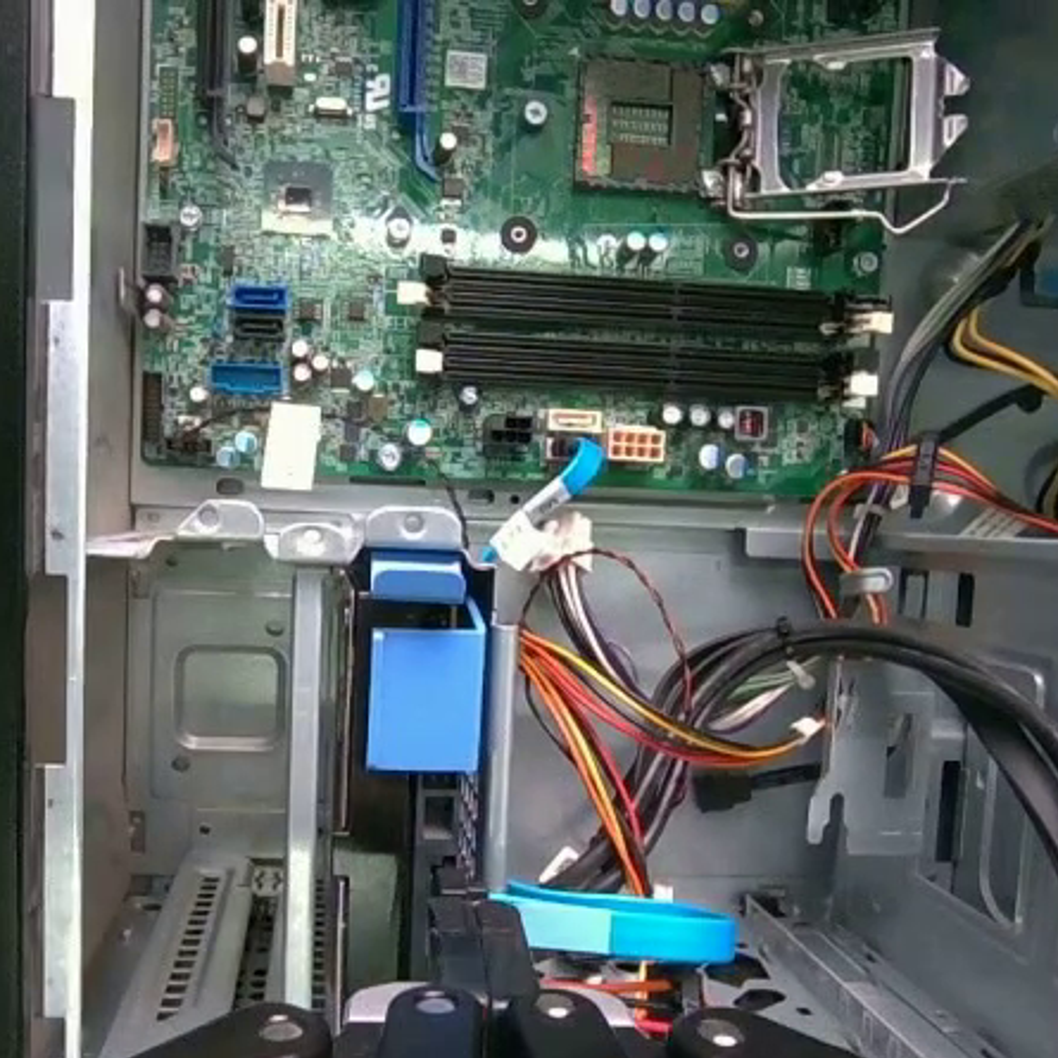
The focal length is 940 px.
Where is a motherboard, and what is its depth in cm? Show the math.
Pixel: (436, 224)
Endpoints: (141, 238), (881, 249)
Size in pixels = sqrt((881 - 141)^2 + (249 - 238)^2) = 740 px
True size ≈ 24.2 cm
Depth = focal length * true size / size in pixels = 940 * 24.2 / 740 = 30.7 cm
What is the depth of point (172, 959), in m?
0.248
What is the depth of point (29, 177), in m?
0.145
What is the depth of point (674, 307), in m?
0.304
